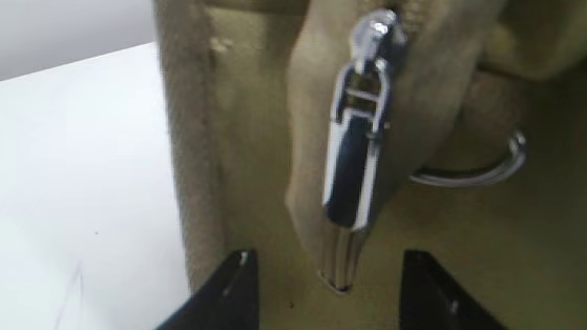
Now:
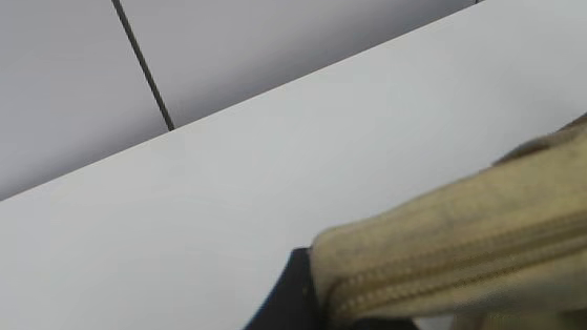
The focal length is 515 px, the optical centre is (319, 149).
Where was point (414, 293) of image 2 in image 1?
moved
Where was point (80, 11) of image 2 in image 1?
out of view
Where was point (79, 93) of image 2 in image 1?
out of view
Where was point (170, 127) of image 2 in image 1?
out of view
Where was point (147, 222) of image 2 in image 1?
out of view
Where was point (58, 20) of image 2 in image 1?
out of view
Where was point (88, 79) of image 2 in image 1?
out of view
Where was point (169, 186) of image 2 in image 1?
out of view
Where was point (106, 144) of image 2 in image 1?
out of view
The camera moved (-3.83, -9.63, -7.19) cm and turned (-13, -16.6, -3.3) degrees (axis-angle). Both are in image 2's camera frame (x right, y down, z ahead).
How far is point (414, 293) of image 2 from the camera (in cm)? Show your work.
Same point in image 1: it moved, so can't triangulate
Depth ≈ 8.9 cm
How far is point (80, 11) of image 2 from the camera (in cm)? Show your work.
Same point in image 1: out of view, so can't triangulate
Depth ≈ 36.4 cm
